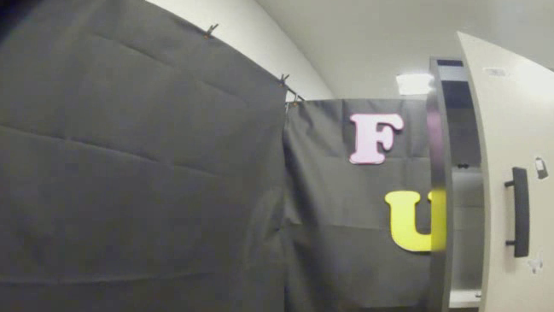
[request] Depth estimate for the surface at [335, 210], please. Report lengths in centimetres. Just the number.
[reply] 131
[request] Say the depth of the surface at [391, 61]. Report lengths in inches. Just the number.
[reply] 124
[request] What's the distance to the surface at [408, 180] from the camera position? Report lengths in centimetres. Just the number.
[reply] 130
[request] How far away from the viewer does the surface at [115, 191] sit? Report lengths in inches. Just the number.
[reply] 28
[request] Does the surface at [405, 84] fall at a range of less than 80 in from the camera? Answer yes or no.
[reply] No
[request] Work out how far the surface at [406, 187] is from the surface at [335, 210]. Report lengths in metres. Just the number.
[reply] 0.40
